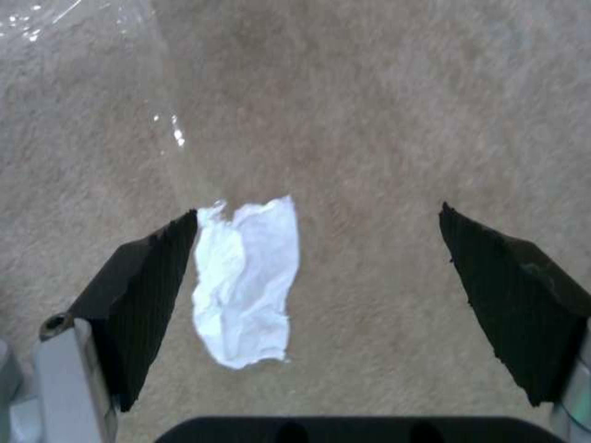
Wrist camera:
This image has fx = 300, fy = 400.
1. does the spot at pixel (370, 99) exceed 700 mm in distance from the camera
Nope.
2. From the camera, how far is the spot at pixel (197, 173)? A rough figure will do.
Roughly 281 mm.
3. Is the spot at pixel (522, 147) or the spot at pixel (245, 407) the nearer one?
The spot at pixel (245, 407).
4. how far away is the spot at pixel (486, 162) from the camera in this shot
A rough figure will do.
Roughly 282 mm.
